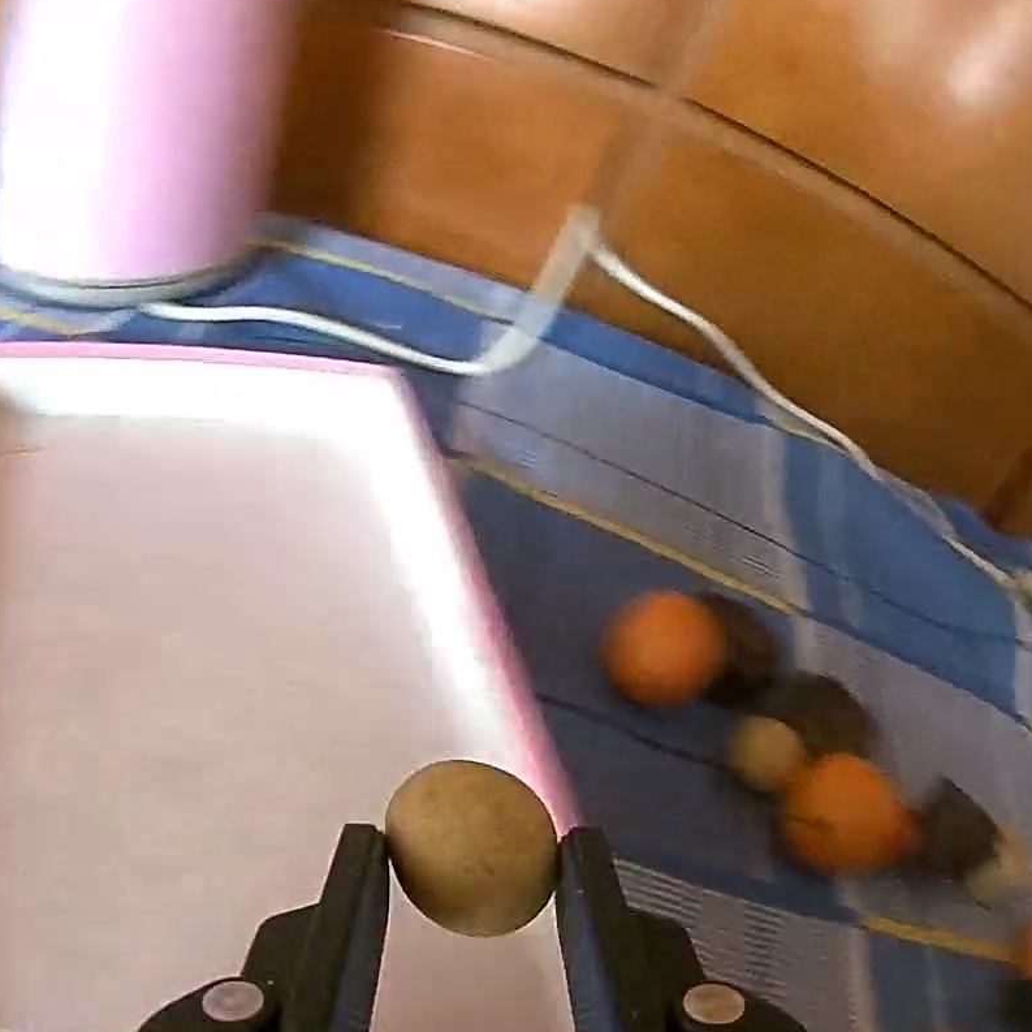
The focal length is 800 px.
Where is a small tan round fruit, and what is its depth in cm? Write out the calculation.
Location: (471, 829)
Endpoints: (471, 760), (471, 937)
Size in pixels = 937 − 760 = 177 px
True size ≈ 2.7 cm
Depth = focal length × true size ÷ size in pixels = 800 × 2.7 ÷ 177 = 12.2 cm
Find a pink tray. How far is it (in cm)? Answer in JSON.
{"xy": [108, 720], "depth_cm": 19.2}
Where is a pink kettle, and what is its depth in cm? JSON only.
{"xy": [134, 56], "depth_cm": 24.4}
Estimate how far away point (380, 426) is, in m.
0.288
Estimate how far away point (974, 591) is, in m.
0.391
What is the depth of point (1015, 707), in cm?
36.8
